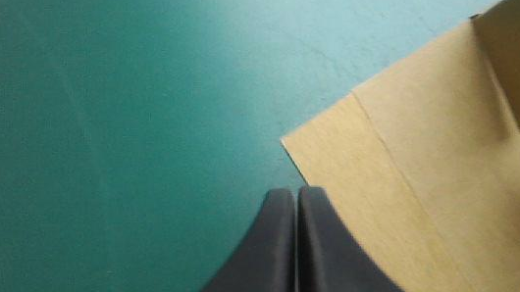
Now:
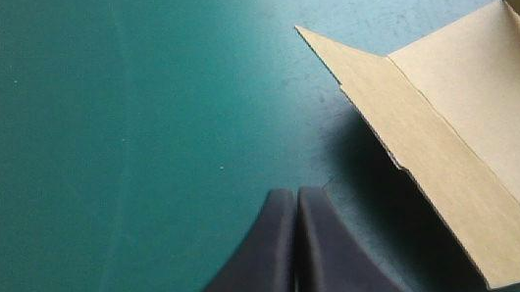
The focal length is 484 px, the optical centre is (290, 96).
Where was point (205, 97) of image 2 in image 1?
[188, 216]
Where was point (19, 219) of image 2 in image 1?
out of view
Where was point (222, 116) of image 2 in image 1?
[207, 238]
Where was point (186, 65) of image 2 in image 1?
[165, 177]
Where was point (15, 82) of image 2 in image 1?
out of view
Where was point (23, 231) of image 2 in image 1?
out of view
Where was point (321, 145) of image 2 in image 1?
hidden
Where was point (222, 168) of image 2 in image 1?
out of view
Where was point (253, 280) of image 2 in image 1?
on the gripper
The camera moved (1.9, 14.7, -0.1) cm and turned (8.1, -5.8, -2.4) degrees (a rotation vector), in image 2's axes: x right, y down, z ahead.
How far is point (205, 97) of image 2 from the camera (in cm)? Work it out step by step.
Match in image 1: (188, 216)
Lens distortion: small
With the camera's turn undone = (188, 216) rotated by (-8.1, 5.8, 2.4) degrees = (228, 285)
Parallax in y = 285 - 97 = 188 px
Pixels from centre = 285 - 96 = 189 px
Depth = (focal length × move down - pixels from centre × move ahead) / parallax = (484 × 14.7 - 189 × (-0.1)) / 188 = (7114.8 - (-18.9)) / 188 = 7133.7 / 188 = 37.9 cm
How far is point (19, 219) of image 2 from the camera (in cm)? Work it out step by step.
Match in image 1: out of view, so can't triangulate
Depth ≈ 32.9 cm
